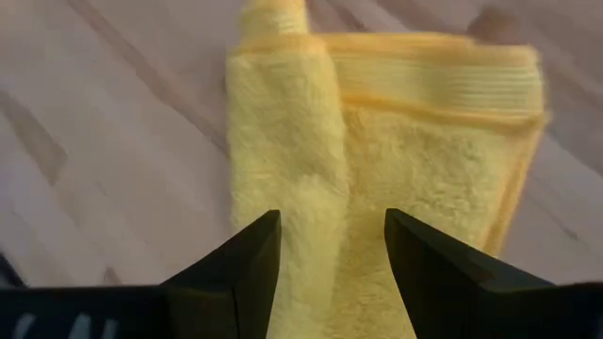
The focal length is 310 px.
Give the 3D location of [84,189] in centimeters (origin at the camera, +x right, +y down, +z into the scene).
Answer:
(-14.8, 1.2, 20.1)

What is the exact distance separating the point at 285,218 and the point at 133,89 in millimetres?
117

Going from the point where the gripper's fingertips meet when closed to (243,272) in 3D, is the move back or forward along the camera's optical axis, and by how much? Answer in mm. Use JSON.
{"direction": "back", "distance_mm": 46}

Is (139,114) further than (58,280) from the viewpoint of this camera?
No

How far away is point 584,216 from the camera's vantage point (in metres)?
0.102

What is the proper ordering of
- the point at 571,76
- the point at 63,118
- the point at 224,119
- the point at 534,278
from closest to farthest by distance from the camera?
the point at 534,278
the point at 571,76
the point at 224,119
the point at 63,118

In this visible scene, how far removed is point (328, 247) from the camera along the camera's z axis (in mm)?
129

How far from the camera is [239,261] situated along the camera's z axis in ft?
0.222

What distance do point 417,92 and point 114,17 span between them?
16.8 centimetres

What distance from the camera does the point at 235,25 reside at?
141 millimetres

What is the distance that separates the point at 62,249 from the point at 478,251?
268 millimetres

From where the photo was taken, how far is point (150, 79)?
165 millimetres

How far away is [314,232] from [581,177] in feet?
0.313

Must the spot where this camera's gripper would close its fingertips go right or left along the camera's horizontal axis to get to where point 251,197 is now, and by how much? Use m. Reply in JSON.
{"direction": "left", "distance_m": 0.036}

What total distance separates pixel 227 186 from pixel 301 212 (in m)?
0.047

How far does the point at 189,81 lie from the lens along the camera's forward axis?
15.5cm

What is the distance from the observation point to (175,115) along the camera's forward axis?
6.37 inches

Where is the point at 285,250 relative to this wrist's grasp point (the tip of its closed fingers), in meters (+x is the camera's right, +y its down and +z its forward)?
(-0.020, 0.016, 0.024)

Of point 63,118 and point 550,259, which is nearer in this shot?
point 550,259

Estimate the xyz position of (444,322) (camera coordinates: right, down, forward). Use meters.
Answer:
(0.031, 0.034, 0.069)

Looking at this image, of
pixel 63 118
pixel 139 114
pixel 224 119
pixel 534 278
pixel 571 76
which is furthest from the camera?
pixel 63 118

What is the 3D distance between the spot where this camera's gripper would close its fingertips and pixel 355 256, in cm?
2.9

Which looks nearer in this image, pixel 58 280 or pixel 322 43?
pixel 322 43

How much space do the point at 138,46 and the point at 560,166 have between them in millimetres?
199

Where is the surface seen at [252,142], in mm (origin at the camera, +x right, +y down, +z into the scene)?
(-24, -13, 136)

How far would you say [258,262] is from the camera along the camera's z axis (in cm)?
7.3

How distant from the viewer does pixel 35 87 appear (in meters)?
0.204
